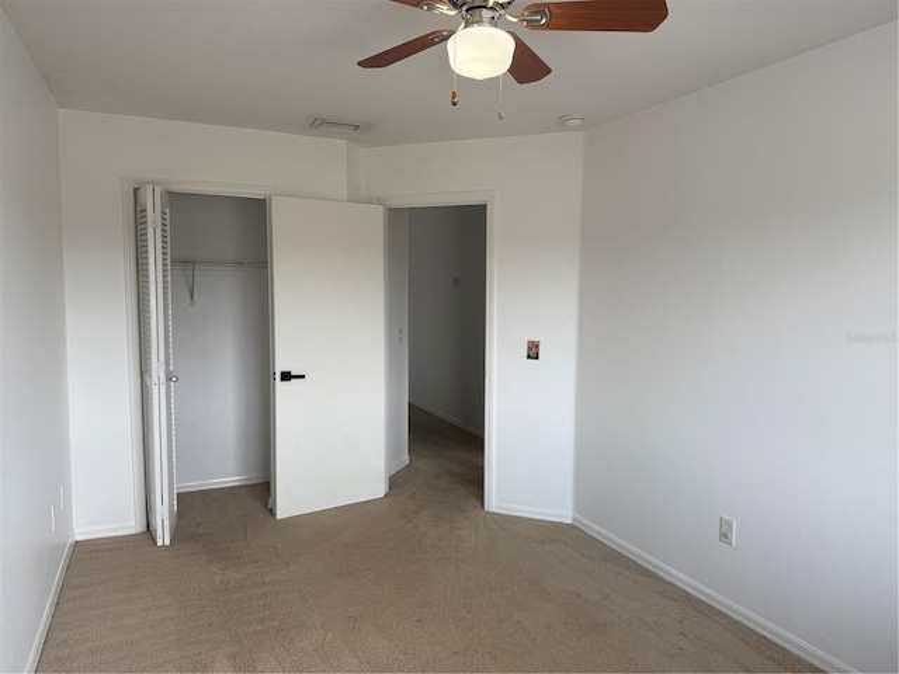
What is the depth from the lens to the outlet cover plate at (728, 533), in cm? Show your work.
Edges: (727, 517), (725, 544)
Real size parallel to the image plane ~ 12.5 cm
Size in pixels = sqrt((727 - 725)**2 + (544 - 517)**2) = 27 px
Focal length ~ 600 px
Distance from the camera = focal length * real size / size in pixels = 600 * 12.5 / 27 = 277.8 cm
